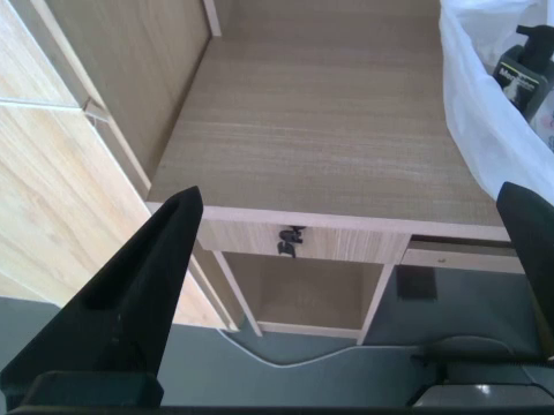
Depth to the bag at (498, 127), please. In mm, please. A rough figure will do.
375 millimeters

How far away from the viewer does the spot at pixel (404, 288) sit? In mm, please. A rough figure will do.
1116 millimeters

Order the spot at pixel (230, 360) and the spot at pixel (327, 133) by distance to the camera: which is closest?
The spot at pixel (327, 133)

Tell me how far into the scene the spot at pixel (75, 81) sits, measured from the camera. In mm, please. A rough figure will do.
383 millimeters

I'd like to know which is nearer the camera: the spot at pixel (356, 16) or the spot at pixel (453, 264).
The spot at pixel (453, 264)

